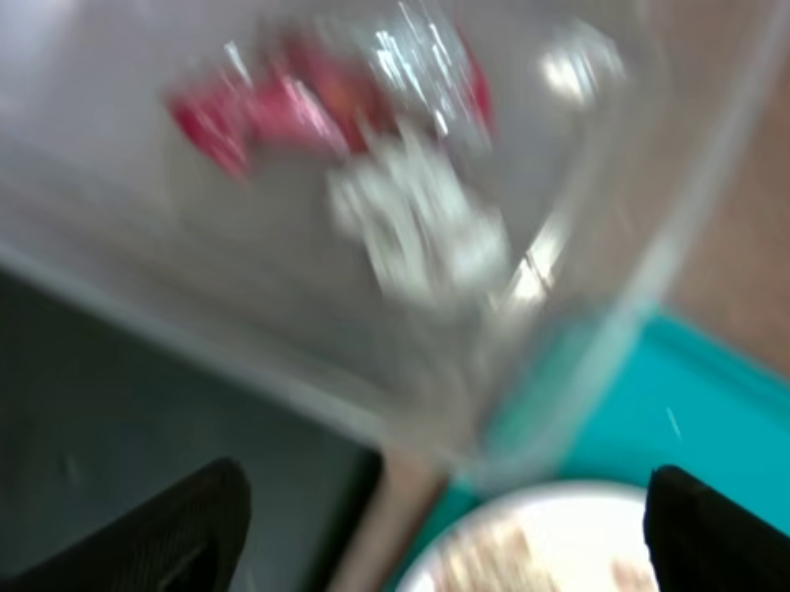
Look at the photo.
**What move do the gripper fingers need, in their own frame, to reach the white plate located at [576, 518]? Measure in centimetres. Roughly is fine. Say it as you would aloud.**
Right six centimetres / down fourteen centimetres / forward twelve centimetres.

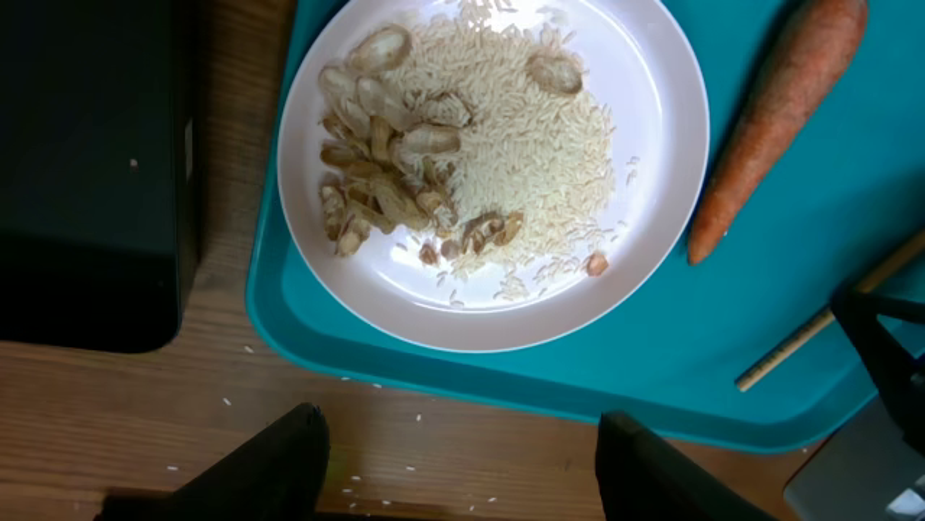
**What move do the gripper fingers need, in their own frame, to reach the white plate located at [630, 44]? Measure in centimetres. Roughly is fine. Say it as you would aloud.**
Right seven centimetres / up seven centimetres / forward fourteen centimetres.

